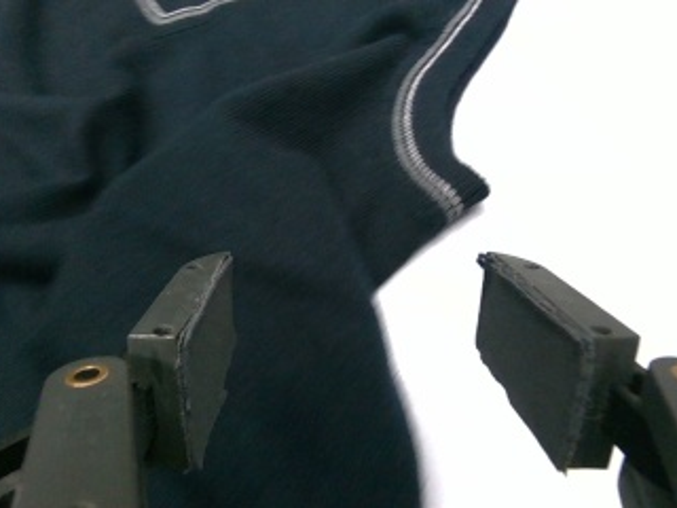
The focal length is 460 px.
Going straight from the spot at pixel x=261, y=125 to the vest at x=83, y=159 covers 0.085 m.
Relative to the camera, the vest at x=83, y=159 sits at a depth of 0.207 m.
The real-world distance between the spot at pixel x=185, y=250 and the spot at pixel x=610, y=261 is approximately 0.157 m.
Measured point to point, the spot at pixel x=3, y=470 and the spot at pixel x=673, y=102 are 0.269 m apart.
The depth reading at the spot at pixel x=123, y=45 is 0.260 m.
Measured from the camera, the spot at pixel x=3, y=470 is 0.062 m away.
